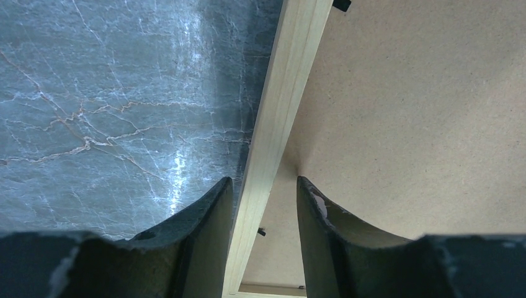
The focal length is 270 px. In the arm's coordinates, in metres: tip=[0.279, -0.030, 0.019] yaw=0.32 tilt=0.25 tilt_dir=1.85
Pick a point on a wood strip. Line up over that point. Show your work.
Wood strip: at (304, 15)
Going straight down, the gripper lands at: (263, 183)
Error right in the picture: about 0.015 m
Error up in the picture: about 0.084 m
Picture right, in the arm's axes = (cos(yaw), sin(yaw)) = (cos(0.32), sin(0.32)) = (0.949, 0.315)
Picture up, in the arm's axes = (-sin(yaw), cos(yaw)) = (-0.315, 0.949)
Move = error right * picture right + error up * picture up = 0.015 * (0.949, 0.315) + 0.084 * (-0.315, 0.949) = (-0.012, 0.084) m
New position = tip + move = (0.279, -0.030) + (-0.012, 0.084) = (0.267, 0.054) m
Length of the move = sqrt((-0.012)^2 + 0.084^2) = 0.085 m
Lined up before the move (within 0.02 m)? 0.085 >= 0.02, so no
